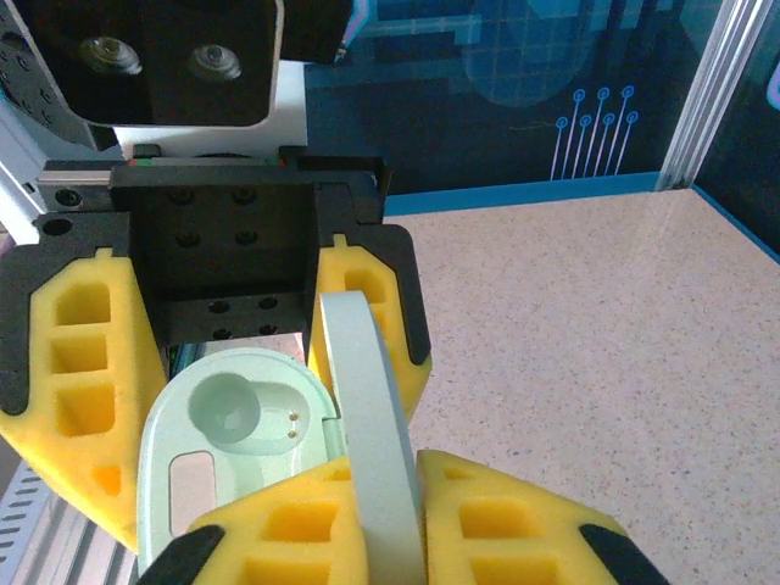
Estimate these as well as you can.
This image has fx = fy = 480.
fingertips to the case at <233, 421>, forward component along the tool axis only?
Estimated 1.2 cm.
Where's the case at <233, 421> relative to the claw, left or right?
For the case at <233, 421>, it's left.
